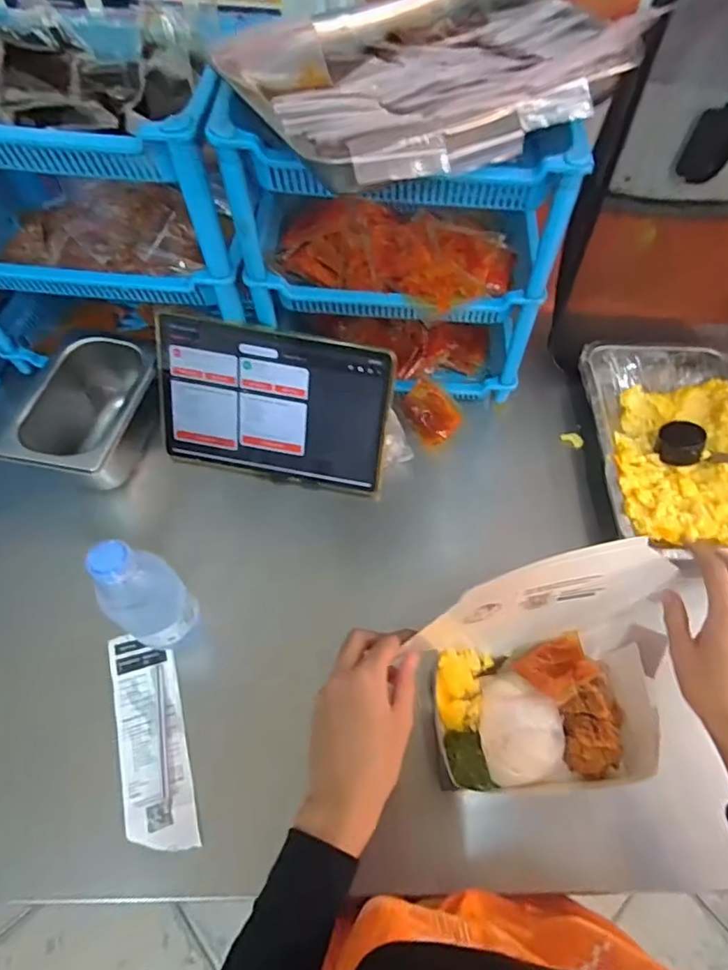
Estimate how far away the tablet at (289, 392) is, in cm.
60.9
